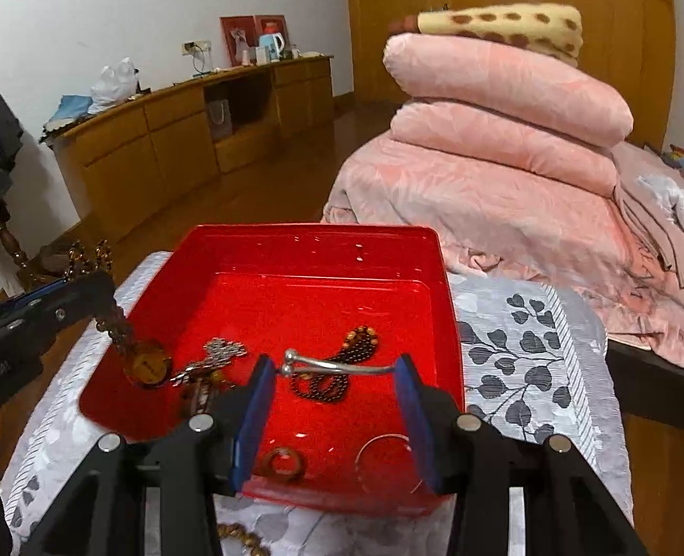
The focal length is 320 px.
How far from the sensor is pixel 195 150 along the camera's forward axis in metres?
1.484

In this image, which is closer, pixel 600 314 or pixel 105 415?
pixel 105 415

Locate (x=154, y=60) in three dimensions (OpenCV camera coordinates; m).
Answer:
(-1.140, -1.356, 1.376)

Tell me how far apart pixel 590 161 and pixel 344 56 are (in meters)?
3.399

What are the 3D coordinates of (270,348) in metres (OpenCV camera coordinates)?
(-0.062, 0.061, 0.272)

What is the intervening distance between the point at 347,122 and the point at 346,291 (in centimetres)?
265.4

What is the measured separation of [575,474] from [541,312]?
10.74 inches

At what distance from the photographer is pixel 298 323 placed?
0.292m

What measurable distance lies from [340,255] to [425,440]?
0.247 meters

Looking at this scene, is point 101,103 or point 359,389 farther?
point 101,103

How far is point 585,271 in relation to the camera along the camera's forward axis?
50.6 cm

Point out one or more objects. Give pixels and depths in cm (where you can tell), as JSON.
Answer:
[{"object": "silver brooch", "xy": [212, 355], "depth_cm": 25.0}, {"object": "dark chain", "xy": [360, 347]}, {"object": "cloth", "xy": [532, 350], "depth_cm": 24.6}, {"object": "brown ring", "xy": [283, 463]}, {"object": "tray", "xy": [308, 241], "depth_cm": 30.6}, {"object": "thin hoop", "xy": [381, 454]}]

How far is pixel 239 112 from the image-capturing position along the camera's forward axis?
6.068 ft

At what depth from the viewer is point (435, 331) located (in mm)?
265

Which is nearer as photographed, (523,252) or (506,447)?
(506,447)

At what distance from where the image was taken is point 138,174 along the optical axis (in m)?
1.236

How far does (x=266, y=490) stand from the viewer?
14.2cm

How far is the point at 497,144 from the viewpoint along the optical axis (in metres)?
0.649
